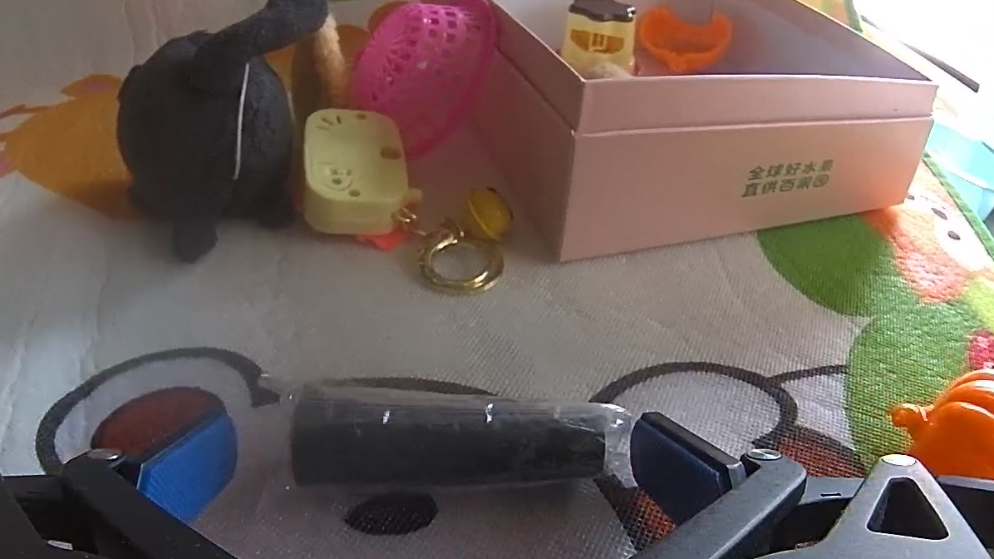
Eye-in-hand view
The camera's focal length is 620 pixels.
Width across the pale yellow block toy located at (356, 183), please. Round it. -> 4cm
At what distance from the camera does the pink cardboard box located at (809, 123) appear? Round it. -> 20cm
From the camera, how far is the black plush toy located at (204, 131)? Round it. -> 20cm
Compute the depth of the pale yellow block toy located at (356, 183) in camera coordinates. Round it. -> 21cm
